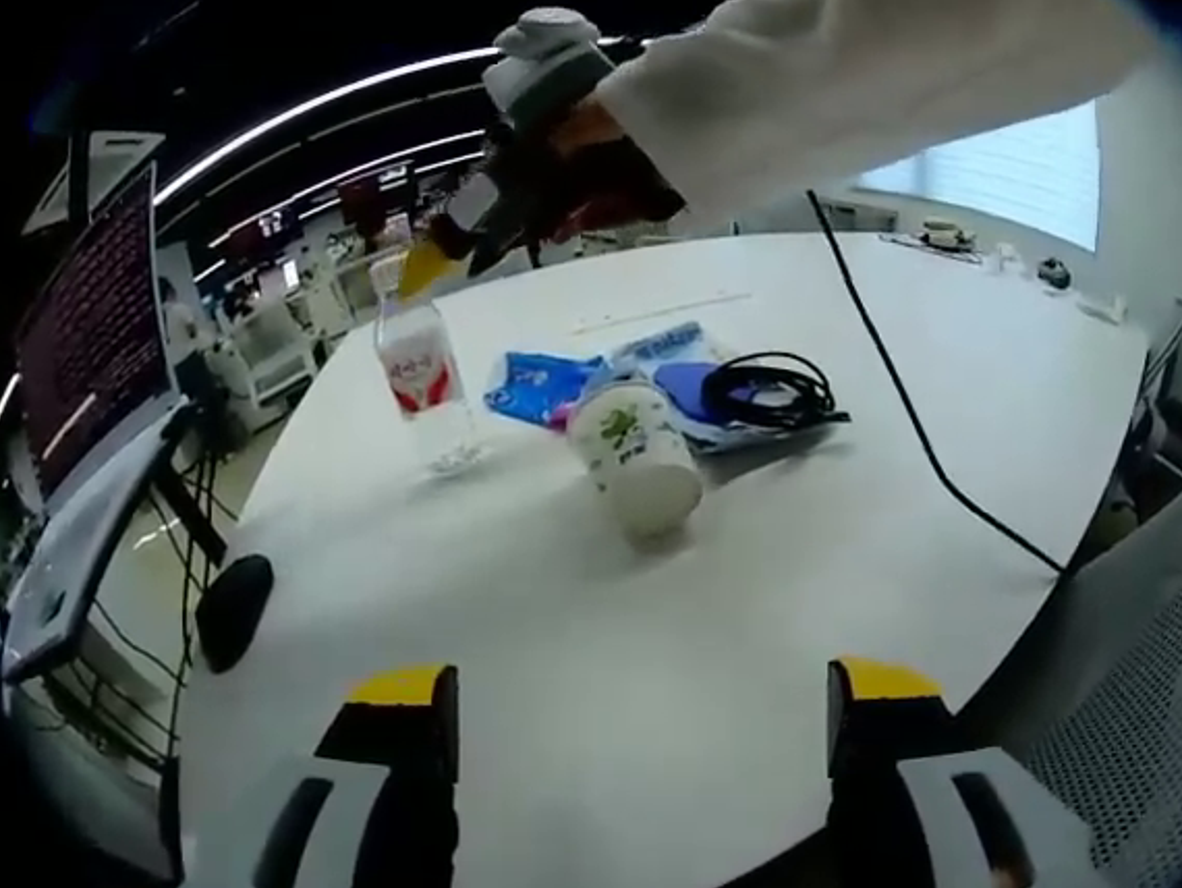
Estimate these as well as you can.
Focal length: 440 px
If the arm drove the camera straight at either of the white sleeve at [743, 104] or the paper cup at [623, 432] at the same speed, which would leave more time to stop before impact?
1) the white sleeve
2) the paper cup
2
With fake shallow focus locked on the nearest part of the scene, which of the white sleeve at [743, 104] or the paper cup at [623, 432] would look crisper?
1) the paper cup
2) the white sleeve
2
